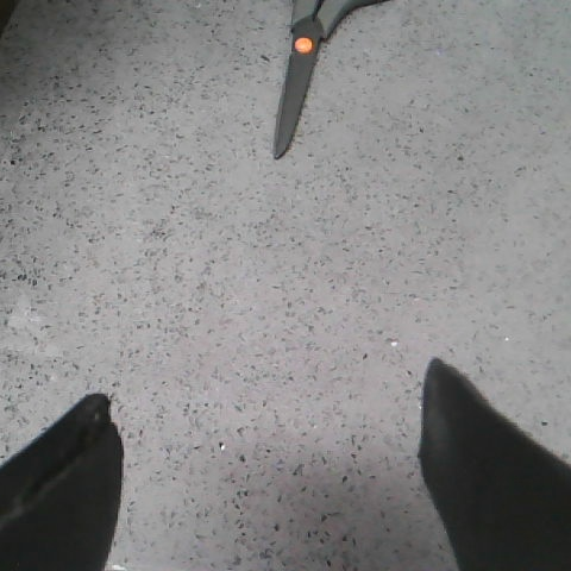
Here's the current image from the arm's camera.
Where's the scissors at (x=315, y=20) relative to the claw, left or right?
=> Relative to the gripper, the scissors at (x=315, y=20) is on the right.
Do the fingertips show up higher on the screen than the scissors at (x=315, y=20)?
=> No.
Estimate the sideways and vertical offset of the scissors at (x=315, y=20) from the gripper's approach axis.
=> The sideways and vertical offset from the gripper's axis to the scissors at (x=315, y=20) is 2.6 centimeters to the right and 8.8 centimeters up.
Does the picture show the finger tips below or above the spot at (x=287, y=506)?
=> In the picture, the finger tips are above the spot at (x=287, y=506).
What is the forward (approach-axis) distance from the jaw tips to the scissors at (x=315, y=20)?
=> Counting only the direction the gripper points, the scissors at (x=315, y=20) is ahead of the jaw tips by 28.4 centimeters.
